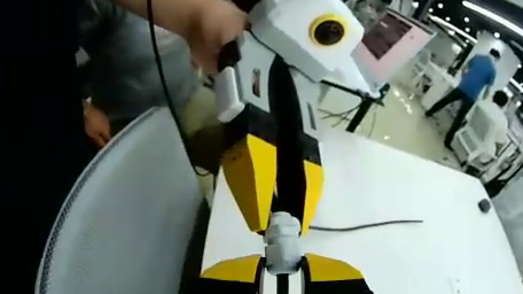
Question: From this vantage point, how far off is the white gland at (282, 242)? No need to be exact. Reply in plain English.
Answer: The distance between the lens and the white gland at (282, 242) is 11 centimetres.

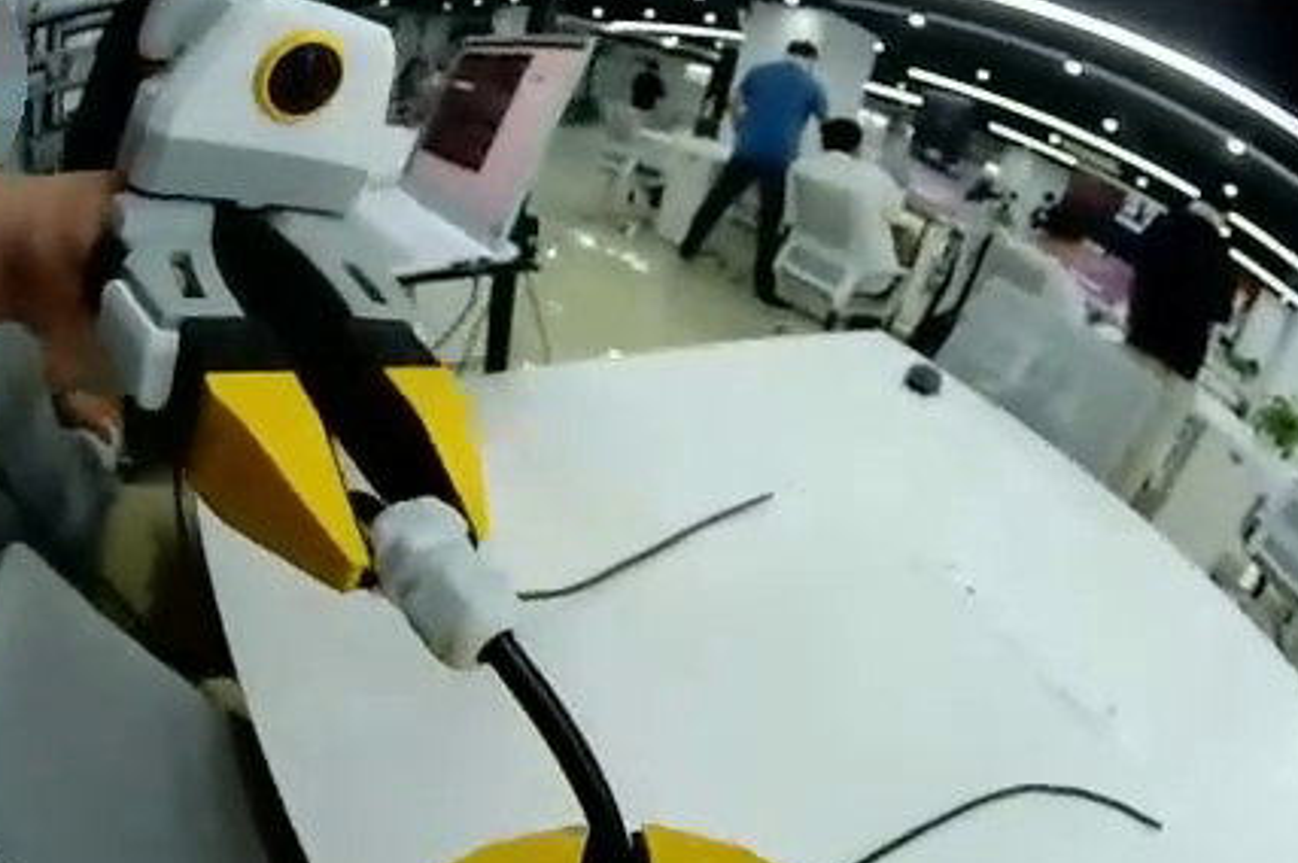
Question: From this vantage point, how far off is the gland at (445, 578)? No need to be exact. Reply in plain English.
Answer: The distance between the lens and the gland at (445, 578) is 11 centimetres.

